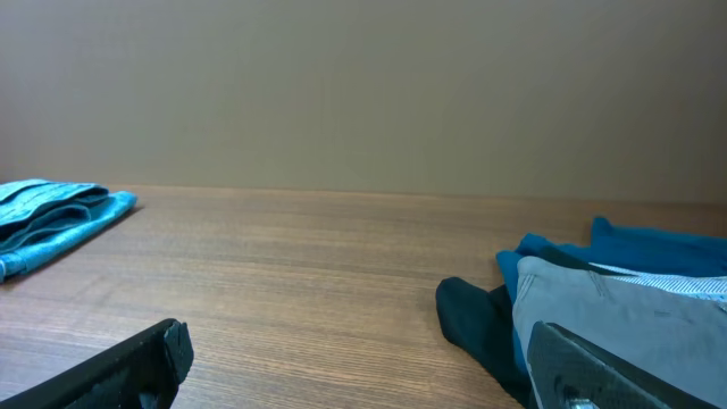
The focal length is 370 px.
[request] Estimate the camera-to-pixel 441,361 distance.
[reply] 31.5 cm.
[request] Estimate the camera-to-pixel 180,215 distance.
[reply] 59.5 cm.
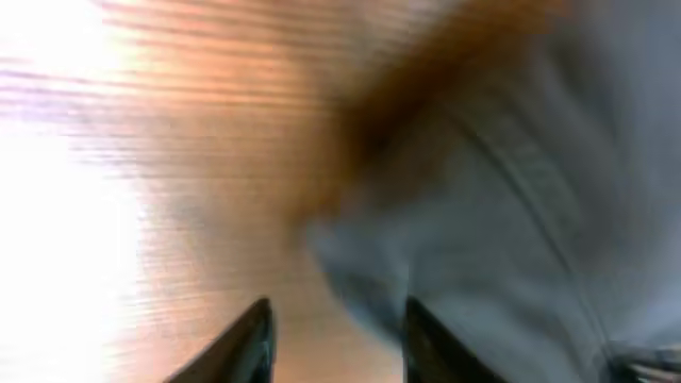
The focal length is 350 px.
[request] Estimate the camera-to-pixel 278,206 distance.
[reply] 10.1 cm.
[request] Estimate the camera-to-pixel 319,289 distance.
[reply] 12.2 cm.
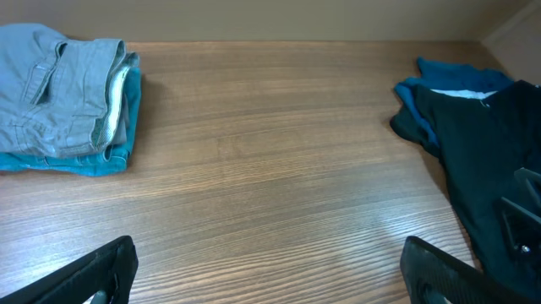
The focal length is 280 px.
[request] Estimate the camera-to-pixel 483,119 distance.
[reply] 67.8 cm.
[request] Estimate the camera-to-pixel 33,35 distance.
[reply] 44.0 cm.
